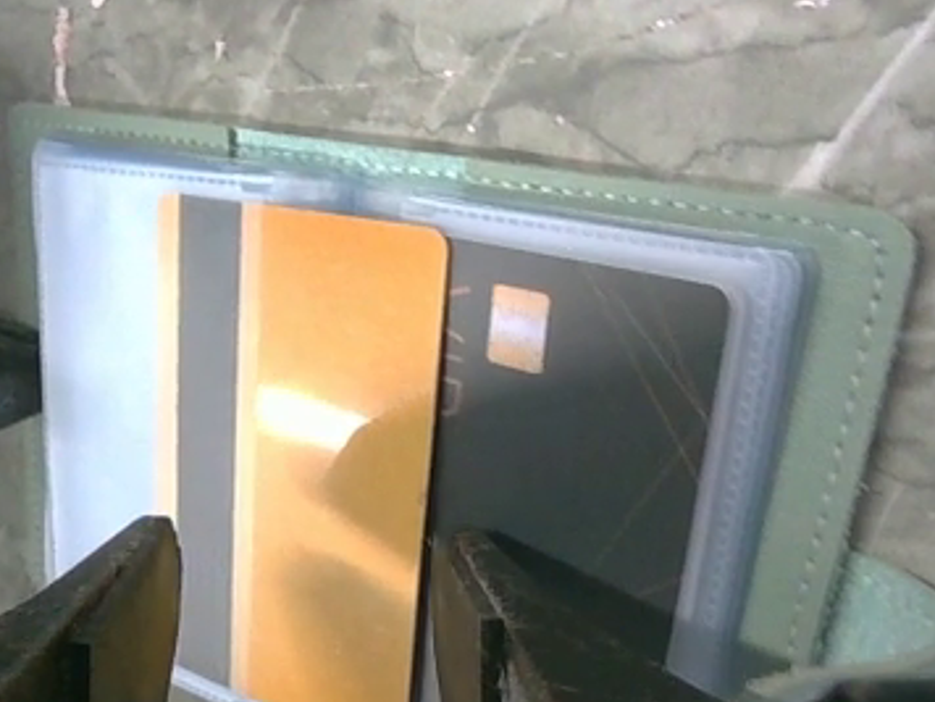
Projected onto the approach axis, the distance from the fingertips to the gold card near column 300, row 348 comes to 2.8 cm.
